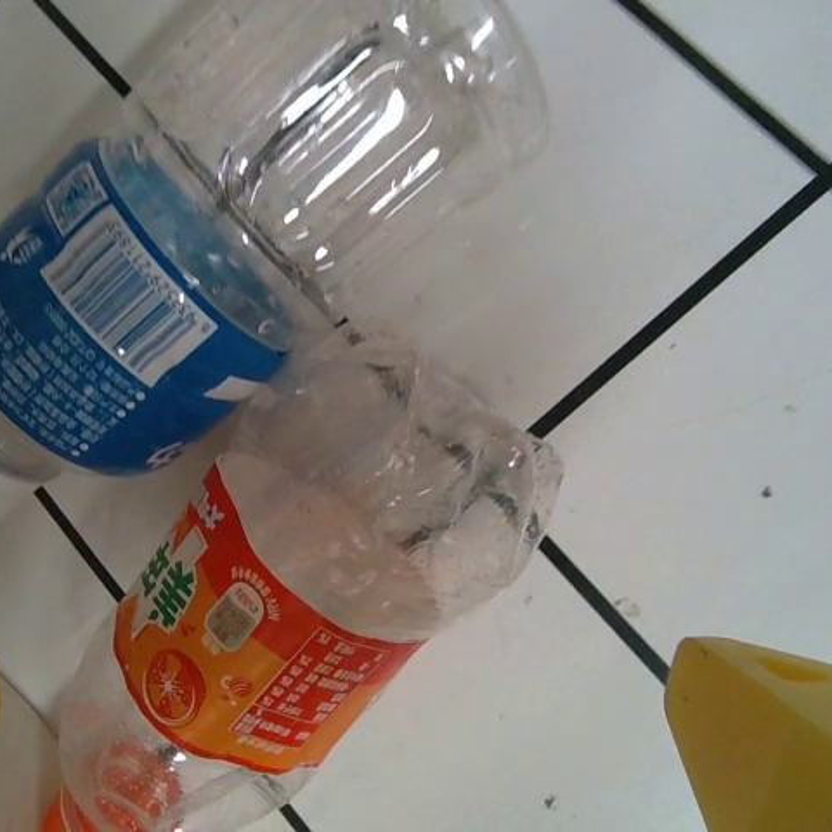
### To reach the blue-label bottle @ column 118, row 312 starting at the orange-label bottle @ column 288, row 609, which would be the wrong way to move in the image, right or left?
right

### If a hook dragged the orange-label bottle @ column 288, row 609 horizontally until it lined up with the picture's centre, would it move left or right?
right

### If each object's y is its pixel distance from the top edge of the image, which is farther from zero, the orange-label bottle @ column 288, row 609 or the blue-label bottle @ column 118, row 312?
the orange-label bottle

